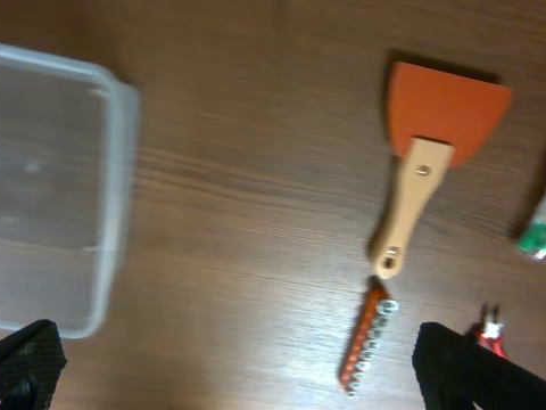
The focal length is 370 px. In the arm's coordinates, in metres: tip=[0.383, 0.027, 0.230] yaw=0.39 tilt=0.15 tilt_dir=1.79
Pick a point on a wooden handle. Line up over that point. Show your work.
Wooden handle: at (423, 165)
Spot straight below the gripper: (229, 167)
Error right in the picture ≈ 0.164 m
Error up in the picture ≈ 0.005 m
Picture right, in the arm's axes = (cos(yaw), sin(yaw)) = (cos(0.39), sin(0.39)) = (0.925, 0.380)
Picture up, in the arm's axes = (-sin(yaw), cos(yaw)) = (-0.380, 0.925)
Move = error right × picture right + error up × picture up = 0.164 × (0.925, 0.380) + 0.005 × (-0.380, 0.925) = (0.150, 0.067) m
New position = tip + move = (0.383, 0.027) + (0.150, 0.067) = (0.533, 0.094) m
Distance to move = √(0.150² + 0.067²) = 0.164 m
Lined up to begin with (within 0.02 m)? 0.164 ≥ 0.02, so no
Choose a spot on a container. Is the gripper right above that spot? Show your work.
Container: at (6, 120)
Spot straight below the gripper: (229, 167)
Error right in the picture ≈ -0.190 m
Error up in the picture ≈ 0.041 m
Picture right, in the arm's axes = (cos(yaw), sin(yaw)) = (cos(0.39), sin(0.39)) = (0.925, 0.380)
Picture up, in the arm's axes = (-sin(yaw), cos(yaw)) = (-0.380, 0.925)
Move = error right × picture right + error up × picture up = -0.190 × (0.925, 0.380) + 0.041 × (-0.380, 0.925) = (-0.191, -0.034) m
New position = tip + move = (0.383, 0.027) + (-0.191, -0.034) = (0.192, -0.007) m
Distance to move = √((-0.191)² + (-0.034)²) = 0.194 m
Lined up (within 0.02 m)? 0.194 ≥ 0.02, so no
